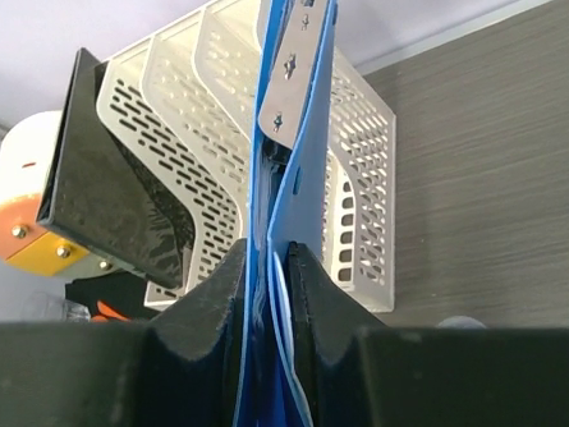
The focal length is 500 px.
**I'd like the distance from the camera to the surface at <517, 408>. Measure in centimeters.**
Maybe 3.1 cm.

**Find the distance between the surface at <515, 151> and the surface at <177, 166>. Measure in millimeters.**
Close to 408 mm.

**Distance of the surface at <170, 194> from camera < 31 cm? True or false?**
False

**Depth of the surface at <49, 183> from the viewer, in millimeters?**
The depth is 488 mm.

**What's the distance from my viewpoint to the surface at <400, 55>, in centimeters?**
The depth is 69.1 cm.

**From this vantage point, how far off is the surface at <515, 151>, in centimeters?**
I'd estimate 53.7 cm.

